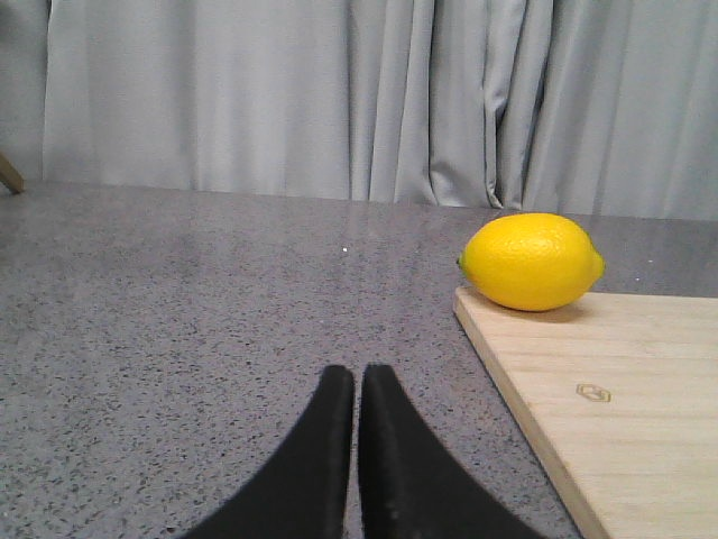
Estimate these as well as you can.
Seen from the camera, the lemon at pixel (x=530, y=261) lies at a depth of 347 mm.
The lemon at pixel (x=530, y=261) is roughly 73 mm across.
